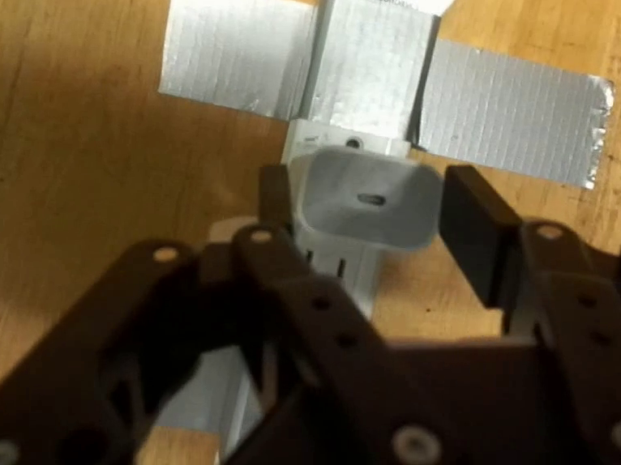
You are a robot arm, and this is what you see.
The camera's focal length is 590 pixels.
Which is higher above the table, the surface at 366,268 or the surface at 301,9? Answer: surface at 366,268
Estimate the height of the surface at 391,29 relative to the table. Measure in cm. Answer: 2.9
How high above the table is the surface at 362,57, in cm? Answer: 3.0
